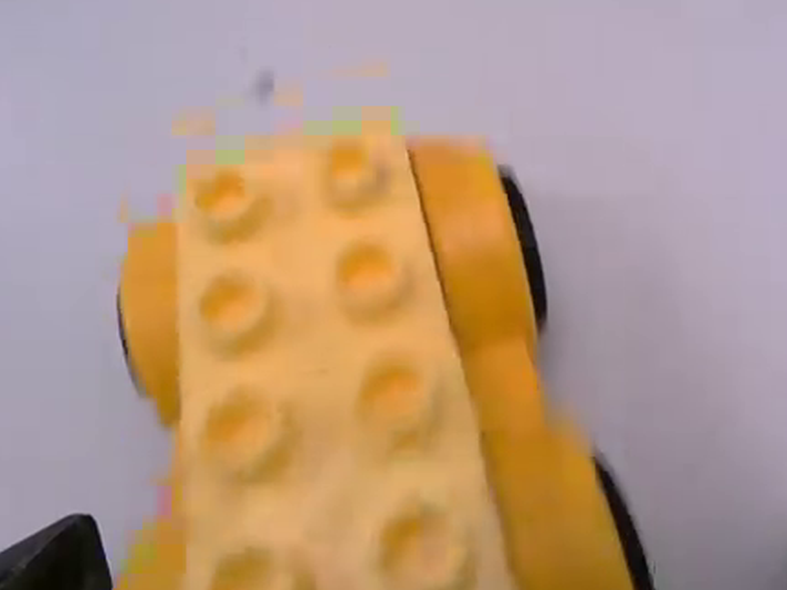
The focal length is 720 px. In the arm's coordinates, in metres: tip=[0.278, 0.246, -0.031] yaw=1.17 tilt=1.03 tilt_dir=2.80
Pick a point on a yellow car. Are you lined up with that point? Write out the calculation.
Yellow car: at (377, 410)
Where the gripper would land if lowered vertically: (456, 552)
Gap right in the picture ≈ -0.006 m
Gap up in the picture ≈ 0.008 m
Picture right, in the arm's axes = (cos(yaw), sin(yaw)) = (cos(1.17), sin(1.17)) = (0.390, 0.921)
Picture up, in the arm's axes = (-sin(yaw), cos(yaw)) = (-0.921, 0.390)
Move = gap right × picture right + gap up × picture up = -0.006 × (0.390, 0.921) + 0.008 × (-0.921, 0.390) = (-0.010, -0.002) m
Target = tip + move = (0.278, 0.246) + (-0.010, -0.002) = (0.268, 0.244) m
Distance to move = √((-0.010)² + (-0.002)²) = 0.010 m
Lined up (within 0.02 m)? 0.010 < 0.02, so yes
